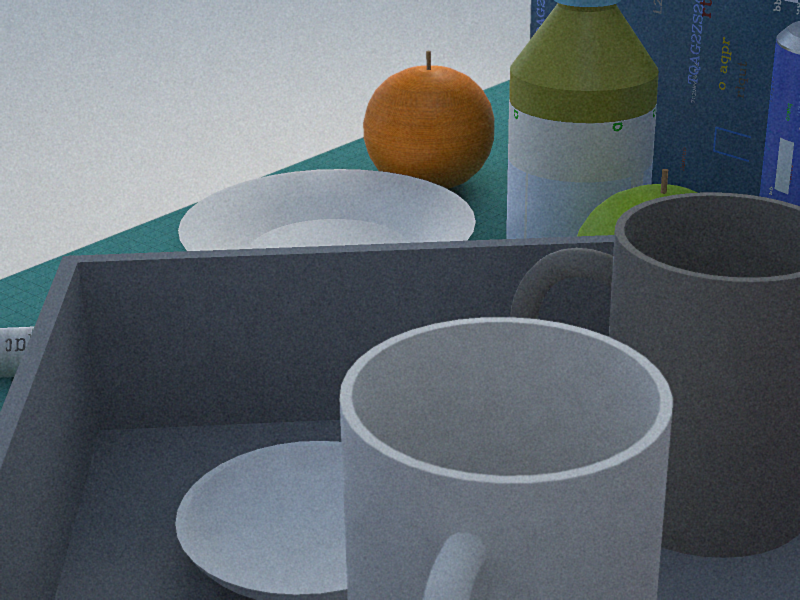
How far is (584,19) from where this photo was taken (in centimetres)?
59.4

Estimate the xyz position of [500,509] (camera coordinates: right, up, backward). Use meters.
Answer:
(0.023, -0.048, -0.315)

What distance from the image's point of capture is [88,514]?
48.2 cm

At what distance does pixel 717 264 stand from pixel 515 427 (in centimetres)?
12.6

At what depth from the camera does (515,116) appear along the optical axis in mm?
617

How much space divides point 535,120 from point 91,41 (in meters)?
2.994

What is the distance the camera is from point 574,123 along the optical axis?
59.6 cm

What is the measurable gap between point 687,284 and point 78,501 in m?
0.227

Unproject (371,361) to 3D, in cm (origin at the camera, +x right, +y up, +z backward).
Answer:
(-0.8, -1.7, -36.7)

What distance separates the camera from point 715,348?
421mm

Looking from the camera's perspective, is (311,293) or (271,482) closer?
(271,482)

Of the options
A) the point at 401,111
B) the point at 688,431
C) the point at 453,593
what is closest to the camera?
the point at 453,593

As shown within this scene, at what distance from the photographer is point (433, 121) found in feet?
2.371

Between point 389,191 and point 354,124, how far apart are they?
210.4 cm

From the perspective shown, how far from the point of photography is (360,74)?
3.128 metres

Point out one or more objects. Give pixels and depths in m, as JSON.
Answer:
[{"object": "bowl", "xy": [271, 523], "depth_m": 0.468}, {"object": "plate", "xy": [326, 212], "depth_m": 0.723}]

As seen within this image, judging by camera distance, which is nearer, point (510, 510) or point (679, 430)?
point (510, 510)

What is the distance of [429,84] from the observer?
0.730 metres
